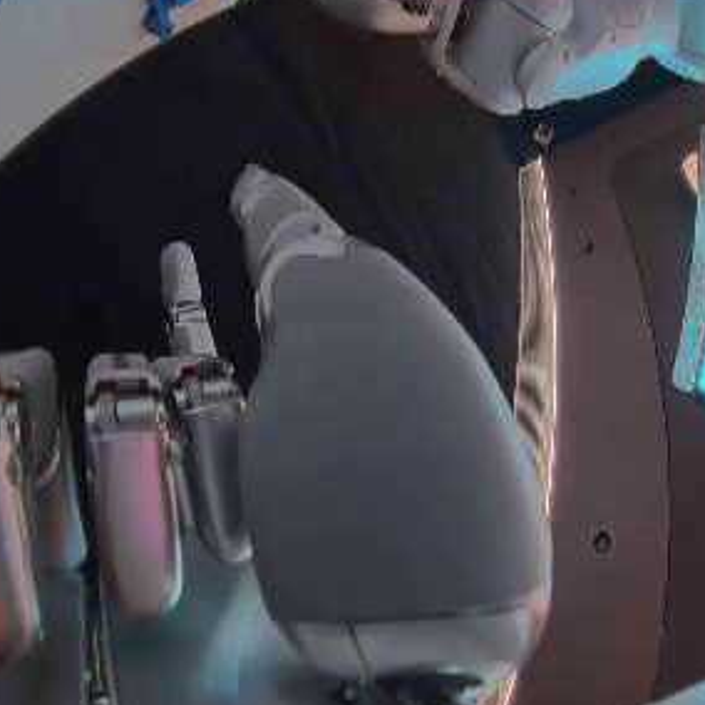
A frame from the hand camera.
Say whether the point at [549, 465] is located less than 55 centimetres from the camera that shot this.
No.
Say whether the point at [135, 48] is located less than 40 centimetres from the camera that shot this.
Yes.
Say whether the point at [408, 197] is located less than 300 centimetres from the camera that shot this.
Yes.
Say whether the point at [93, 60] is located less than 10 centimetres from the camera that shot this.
No.
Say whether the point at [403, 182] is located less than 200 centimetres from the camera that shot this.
Yes.
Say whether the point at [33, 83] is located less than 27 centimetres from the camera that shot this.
Yes.
